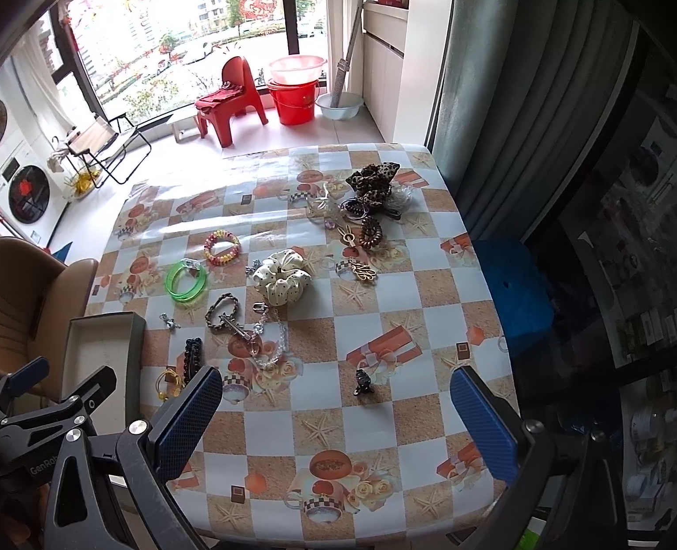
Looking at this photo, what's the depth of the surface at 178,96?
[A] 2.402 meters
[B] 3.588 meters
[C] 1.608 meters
[C]
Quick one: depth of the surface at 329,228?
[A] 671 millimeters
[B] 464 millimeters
[B]
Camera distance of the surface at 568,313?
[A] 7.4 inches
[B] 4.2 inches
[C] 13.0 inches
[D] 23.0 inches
[D]
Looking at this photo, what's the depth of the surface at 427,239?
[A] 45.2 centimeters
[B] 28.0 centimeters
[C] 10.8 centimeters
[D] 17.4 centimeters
[A]
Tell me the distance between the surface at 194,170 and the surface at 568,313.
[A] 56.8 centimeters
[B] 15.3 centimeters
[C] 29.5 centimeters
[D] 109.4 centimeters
[D]
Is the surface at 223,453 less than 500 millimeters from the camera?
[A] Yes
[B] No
[A]
